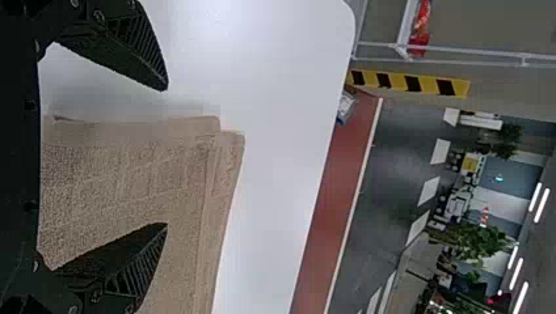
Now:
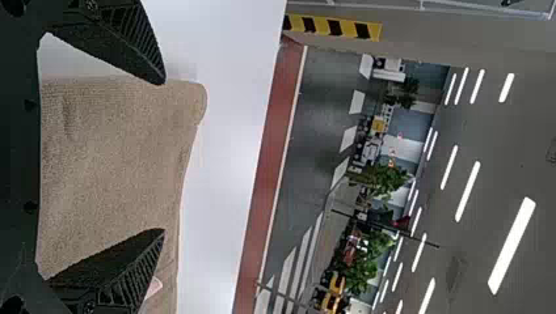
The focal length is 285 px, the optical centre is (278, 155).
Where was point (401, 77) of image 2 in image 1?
[497, 125]
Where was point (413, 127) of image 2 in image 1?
[514, 180]
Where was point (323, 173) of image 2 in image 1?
[397, 227]
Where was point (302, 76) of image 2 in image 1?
[376, 125]
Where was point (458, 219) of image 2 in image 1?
out of view
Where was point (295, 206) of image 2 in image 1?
[363, 263]
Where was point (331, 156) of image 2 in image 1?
[407, 208]
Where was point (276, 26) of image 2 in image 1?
[324, 130]
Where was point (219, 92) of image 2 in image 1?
[243, 221]
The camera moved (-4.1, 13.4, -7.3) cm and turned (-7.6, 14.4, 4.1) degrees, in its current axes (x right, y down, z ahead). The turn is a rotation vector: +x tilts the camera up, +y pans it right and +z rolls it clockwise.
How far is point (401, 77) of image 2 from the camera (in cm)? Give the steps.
Match in image 1: (497, 125)
Lens distortion: small
Corrected for the turn = (497, 125) rotated by (7.6, -14.4, -4.1) degrees = (400, 81)
Disparity in y = 81 - 77 = 4 px, too small to triangulate
Depth ≈ 817.9 cm
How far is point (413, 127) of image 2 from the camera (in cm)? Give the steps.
Match in image 1: (514, 180)
Lens distortion: small
Corrected for the turn = (514, 180) rotated by (7.6, -14.4, -4.1) degrees = (412, 129)
Disparity in y = 129 - 127 = 2 px, too small to triangulate
Depth ≈ 1280.2 cm
